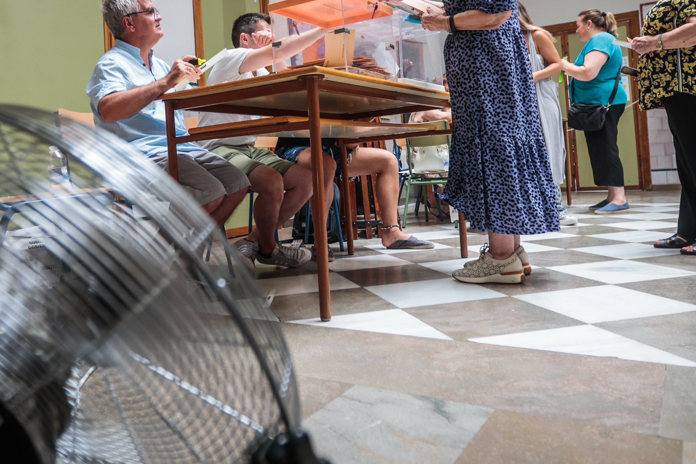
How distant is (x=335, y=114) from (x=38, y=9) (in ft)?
5.70

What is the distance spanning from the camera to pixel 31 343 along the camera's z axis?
1.21 ft

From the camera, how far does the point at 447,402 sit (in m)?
1.06

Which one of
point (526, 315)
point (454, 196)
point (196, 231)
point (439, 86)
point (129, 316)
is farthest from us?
point (439, 86)

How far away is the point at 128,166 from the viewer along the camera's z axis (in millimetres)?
365

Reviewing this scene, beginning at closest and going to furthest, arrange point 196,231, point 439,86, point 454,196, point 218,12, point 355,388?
1. point 196,231
2. point 355,388
3. point 454,196
4. point 439,86
5. point 218,12

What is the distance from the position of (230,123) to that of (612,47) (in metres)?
3.13

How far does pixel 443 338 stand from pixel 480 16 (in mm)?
1050

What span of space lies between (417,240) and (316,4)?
4.41 ft

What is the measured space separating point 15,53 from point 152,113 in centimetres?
134

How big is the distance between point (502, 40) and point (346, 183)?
122 cm

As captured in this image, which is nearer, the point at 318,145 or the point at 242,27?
the point at 318,145

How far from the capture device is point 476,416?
0.99 metres

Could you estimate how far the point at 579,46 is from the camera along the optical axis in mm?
7595

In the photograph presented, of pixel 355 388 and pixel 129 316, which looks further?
pixel 355 388

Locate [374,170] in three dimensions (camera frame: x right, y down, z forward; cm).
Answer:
(13, -33, 322)

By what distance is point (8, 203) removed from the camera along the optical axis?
32 centimetres

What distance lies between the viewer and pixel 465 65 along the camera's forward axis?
2020 mm

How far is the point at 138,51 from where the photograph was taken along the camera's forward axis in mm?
2109

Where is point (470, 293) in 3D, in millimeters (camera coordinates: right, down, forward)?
(379, 189, 1995)

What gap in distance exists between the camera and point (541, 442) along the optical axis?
0.90 meters

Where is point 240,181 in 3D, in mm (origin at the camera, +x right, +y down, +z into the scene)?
(-392, -185, 2158)

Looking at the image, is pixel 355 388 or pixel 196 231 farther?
pixel 355 388
